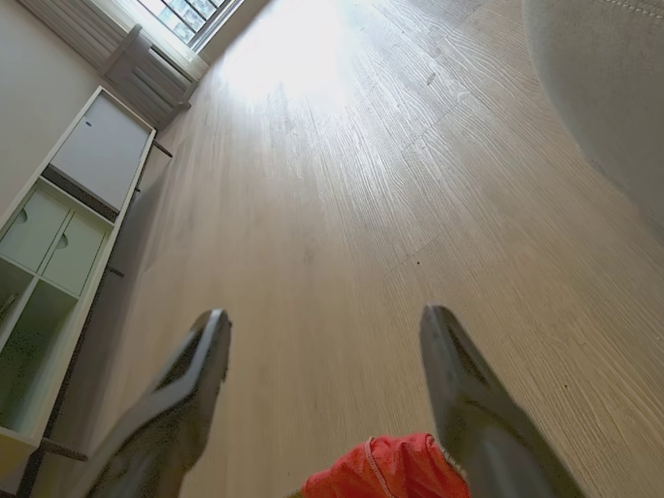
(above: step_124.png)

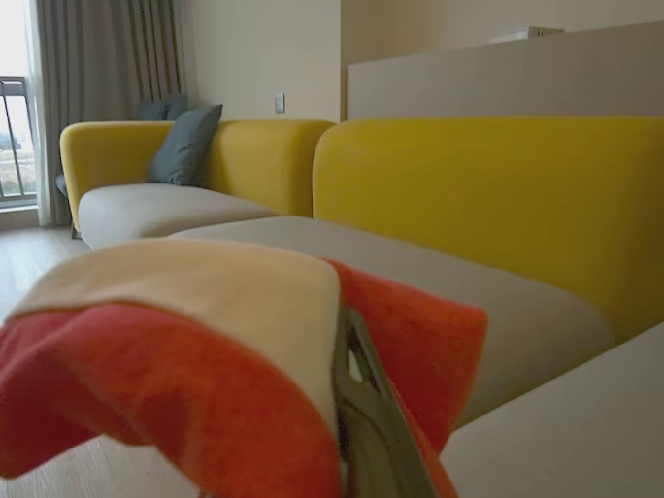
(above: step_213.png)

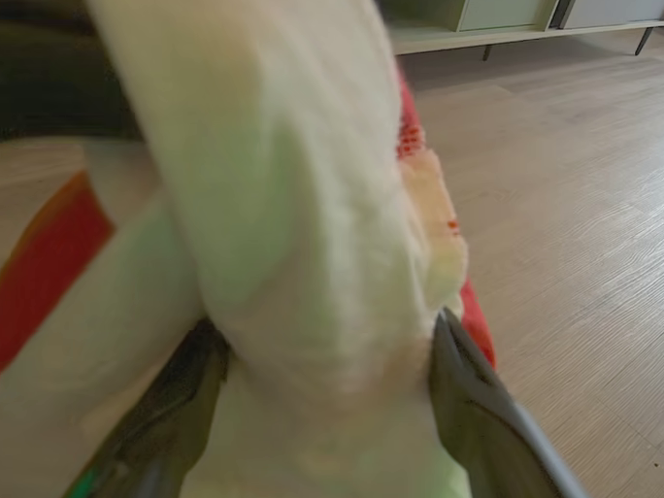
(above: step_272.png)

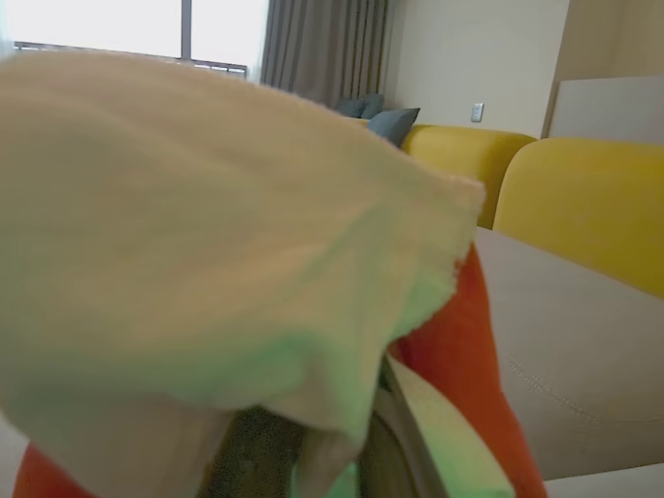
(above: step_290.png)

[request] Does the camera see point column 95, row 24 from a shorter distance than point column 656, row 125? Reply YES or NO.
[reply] NO.
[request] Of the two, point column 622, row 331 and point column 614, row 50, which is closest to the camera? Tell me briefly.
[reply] Closer: point column 622, row 331
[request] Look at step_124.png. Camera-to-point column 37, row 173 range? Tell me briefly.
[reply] The depth is 1.70 meters.
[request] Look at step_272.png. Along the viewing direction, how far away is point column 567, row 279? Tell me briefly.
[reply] Approximately 0.92 meters.
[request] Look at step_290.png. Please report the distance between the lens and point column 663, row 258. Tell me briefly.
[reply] Approximately 1.06 meters.
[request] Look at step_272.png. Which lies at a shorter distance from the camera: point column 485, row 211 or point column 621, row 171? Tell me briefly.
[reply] Point column 485, row 211 is the nearer one.
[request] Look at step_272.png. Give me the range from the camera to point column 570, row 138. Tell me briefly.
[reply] Depth: 1.41 meters.
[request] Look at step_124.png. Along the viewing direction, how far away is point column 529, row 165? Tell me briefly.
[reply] Around 0.75 meters.
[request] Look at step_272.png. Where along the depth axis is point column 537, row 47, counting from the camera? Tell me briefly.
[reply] 2.09 meters, roughly.
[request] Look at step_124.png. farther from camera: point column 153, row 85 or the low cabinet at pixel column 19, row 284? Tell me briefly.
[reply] It would be point column 153, row 85.
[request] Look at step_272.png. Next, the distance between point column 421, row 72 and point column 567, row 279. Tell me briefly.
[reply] Around 0.99 meters.
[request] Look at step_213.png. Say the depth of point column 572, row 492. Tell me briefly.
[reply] Roughly 0.42 meters from the viewpoint.
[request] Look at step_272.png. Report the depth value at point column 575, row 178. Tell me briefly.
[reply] 1.24 meters, roughly.
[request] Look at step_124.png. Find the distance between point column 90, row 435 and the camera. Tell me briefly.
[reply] Close to 1.36 meters.
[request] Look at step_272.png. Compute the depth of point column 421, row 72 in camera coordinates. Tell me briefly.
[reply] Somewhere near 1.65 meters.
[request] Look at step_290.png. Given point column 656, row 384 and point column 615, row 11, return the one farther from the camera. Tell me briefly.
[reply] Point column 615, row 11 is further away.
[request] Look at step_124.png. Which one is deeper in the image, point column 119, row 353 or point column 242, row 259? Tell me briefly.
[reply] Point column 119, row 353.
